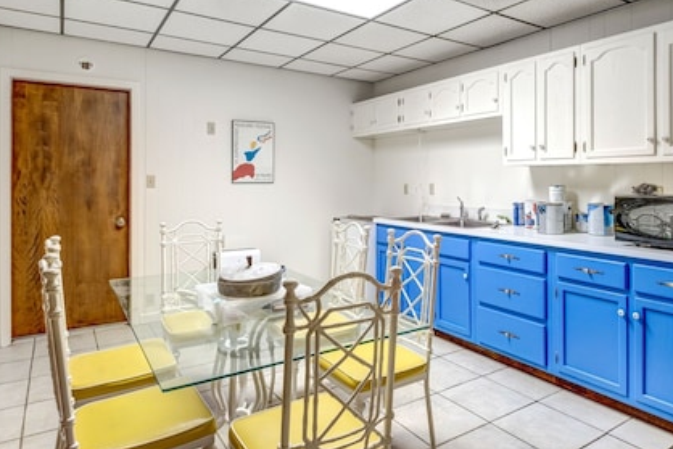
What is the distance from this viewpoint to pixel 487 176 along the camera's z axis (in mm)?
4050

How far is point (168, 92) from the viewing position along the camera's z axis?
4.29 m

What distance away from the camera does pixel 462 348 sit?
3713 millimetres

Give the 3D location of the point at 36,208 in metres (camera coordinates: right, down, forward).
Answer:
(-2.36, -0.14, 3.94)

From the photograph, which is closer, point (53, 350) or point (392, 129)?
point (53, 350)

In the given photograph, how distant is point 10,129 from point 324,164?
2.74 m

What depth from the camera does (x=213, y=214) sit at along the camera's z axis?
458 centimetres

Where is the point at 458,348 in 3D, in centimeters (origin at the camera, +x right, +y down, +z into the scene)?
(95, 95, 372)

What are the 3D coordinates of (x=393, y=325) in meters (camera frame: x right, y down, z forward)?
(0.19, 0.33, 1.59)

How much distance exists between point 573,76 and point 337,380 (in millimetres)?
2351

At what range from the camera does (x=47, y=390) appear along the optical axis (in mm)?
3117

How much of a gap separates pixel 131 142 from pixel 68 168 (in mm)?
515

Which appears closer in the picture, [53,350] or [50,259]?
[53,350]

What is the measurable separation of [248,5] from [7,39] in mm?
2025

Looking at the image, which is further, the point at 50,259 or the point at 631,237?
the point at 631,237

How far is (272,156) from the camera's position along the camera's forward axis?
4845mm

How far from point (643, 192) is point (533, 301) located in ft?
3.17

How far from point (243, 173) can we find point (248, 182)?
11 cm

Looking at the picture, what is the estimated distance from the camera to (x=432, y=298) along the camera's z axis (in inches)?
90.2

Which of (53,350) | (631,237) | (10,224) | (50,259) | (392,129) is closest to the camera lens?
(53,350)

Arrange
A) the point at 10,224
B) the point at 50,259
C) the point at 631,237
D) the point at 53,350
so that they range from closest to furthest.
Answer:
1. the point at 53,350
2. the point at 50,259
3. the point at 631,237
4. the point at 10,224

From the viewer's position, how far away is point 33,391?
3094 millimetres

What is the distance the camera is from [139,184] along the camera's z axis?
4237mm
